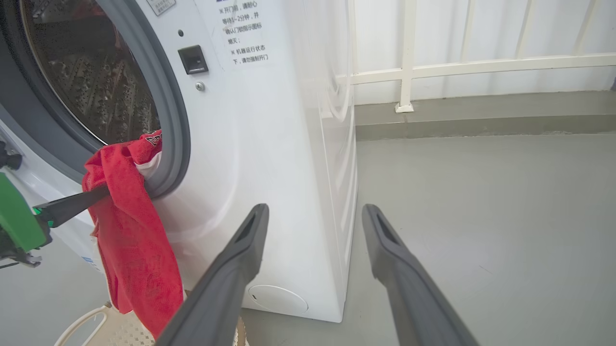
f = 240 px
- more distant of the spot at (x=132, y=222) / the spot at (x=496, y=285): spot at (x=496, y=285)
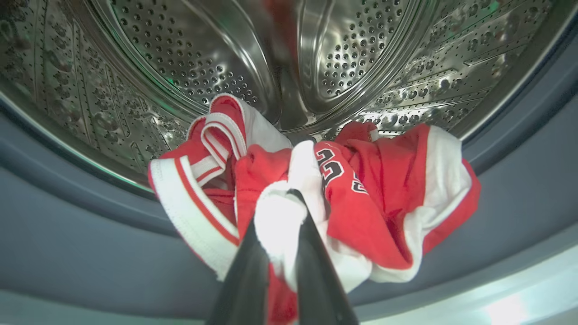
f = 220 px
- more distant of the spot at (x=347, y=71) / the spot at (x=507, y=118): spot at (x=347, y=71)
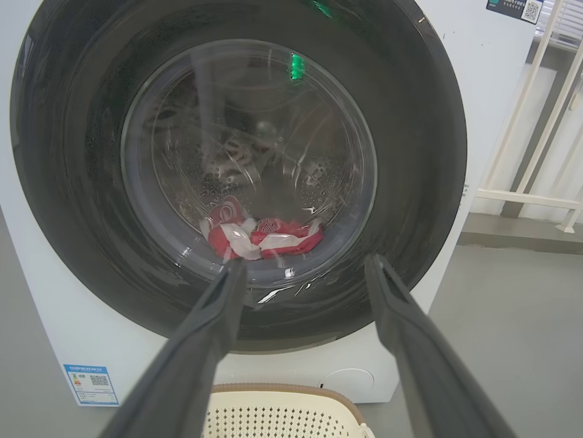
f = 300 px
- more distant of the spot at (x=197, y=160) / the spot at (x=239, y=58): spot at (x=197, y=160)
